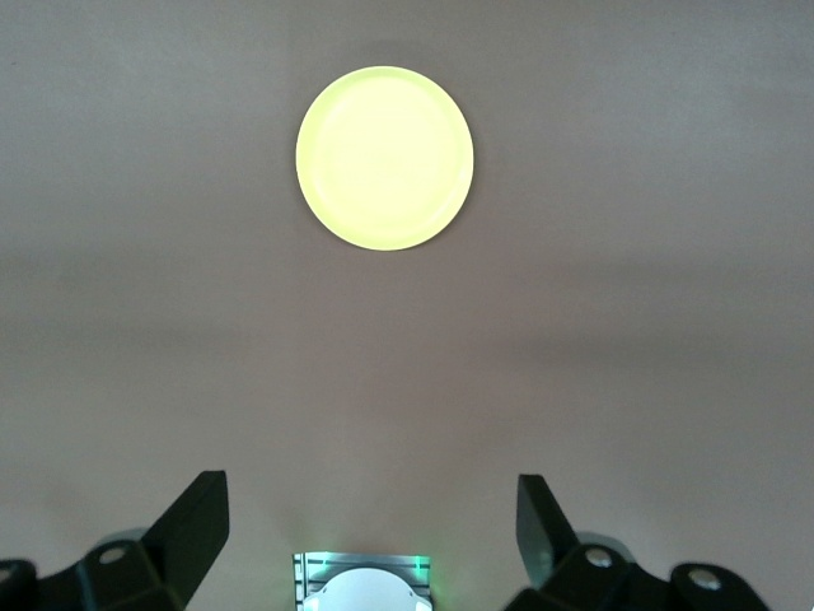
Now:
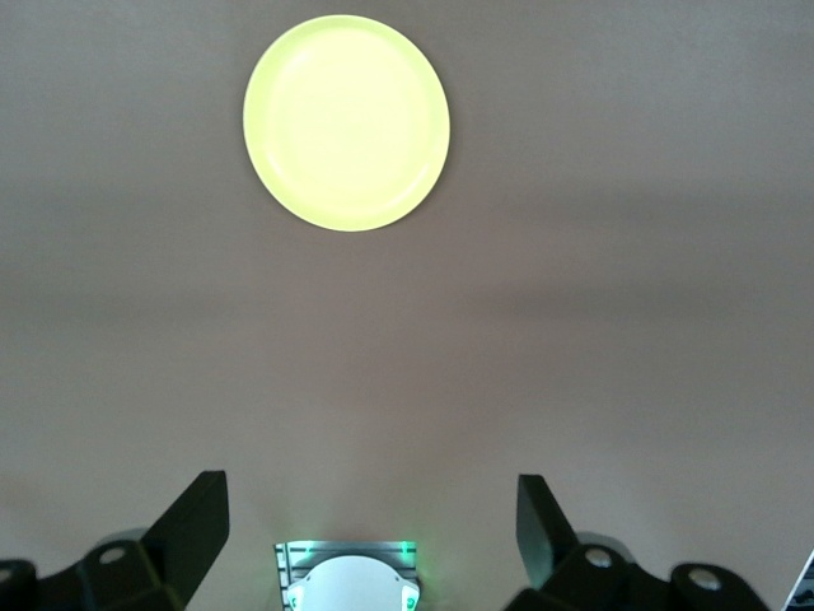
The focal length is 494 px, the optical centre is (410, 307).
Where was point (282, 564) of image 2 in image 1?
[299, 576]
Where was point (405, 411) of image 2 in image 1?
[424, 423]
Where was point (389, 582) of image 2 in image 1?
[403, 597]
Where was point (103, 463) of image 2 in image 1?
[138, 465]
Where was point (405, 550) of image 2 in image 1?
[418, 566]
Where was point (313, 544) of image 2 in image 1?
[330, 556]
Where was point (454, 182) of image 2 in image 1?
[476, 210]
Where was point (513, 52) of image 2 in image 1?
[529, 100]
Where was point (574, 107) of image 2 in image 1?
[582, 147]
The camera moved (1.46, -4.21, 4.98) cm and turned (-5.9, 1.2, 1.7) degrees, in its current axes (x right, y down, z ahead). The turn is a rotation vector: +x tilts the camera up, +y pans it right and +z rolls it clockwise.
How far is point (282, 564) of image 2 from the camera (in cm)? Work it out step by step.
In image 1: (299, 576)
Lens distortion: small
Without the rotation = (299, 576) rotated by (5.9, -1.2, -1.7) degrees = (301, 518)
Parallax in y = 518 - 564 = -46 px
Pixels from centre = 518 - 307 = 211 px
Depth = (focal length * move down - pixels from centre * move ahead) / parallax = (494 * (-4.21) - 211 * 4.98) / (-46) = (-2079.74 - 1050.78) / (-46) = -3130.52 / (-46) = 68.1 cm
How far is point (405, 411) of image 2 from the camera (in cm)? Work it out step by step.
In image 1: (424, 423)
Lens distortion: small
Without the rotation = (424, 423) rotated by (5.9, -1.2, -1.7) degrees = (416, 370)
Parallax in y = 370 - 411 = -41 px
Pixels from centre = 370 - 307 = 63 px
Depth = (focal length * move down - pixels from centre * move ahead) / parallax = (494 * (-4.21) - 63 * 4.98) / (-41) = (-2079.74 - 313.74) / (-41) = -2393.48 / (-41) = 58.4 cm
